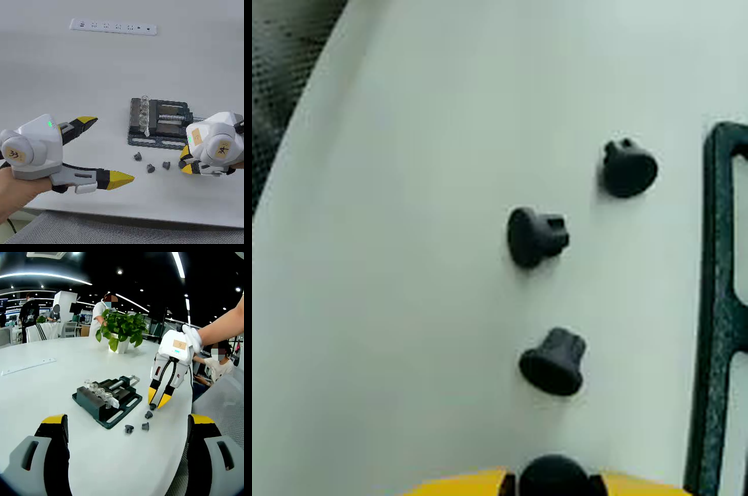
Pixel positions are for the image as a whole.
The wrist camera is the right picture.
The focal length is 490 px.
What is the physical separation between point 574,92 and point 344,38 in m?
0.100

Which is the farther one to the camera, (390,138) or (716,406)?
(390,138)

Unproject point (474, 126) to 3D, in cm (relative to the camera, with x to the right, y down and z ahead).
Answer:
(-0.9, -4.2, 17.0)

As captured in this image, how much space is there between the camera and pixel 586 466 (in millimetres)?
131

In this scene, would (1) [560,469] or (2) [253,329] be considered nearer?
(1) [560,469]

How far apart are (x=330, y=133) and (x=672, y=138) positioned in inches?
4.91

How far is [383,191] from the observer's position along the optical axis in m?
0.163

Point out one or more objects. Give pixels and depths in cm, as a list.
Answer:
- end stopper (553, 485): 11.6 cm

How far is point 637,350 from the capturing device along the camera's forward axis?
0.141 metres

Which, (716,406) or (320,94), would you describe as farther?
(320,94)

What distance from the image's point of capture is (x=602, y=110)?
0.171 m

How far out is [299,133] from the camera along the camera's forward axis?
6.79 inches

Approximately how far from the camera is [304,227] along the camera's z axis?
160 millimetres

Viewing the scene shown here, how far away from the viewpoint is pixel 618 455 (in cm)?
13.1

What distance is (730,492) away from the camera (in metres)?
0.123

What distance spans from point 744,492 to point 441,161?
0.477ft

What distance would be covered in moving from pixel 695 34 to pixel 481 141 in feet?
0.346

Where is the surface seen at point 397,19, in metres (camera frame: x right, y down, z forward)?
(-0.045, -0.096, 0.191)
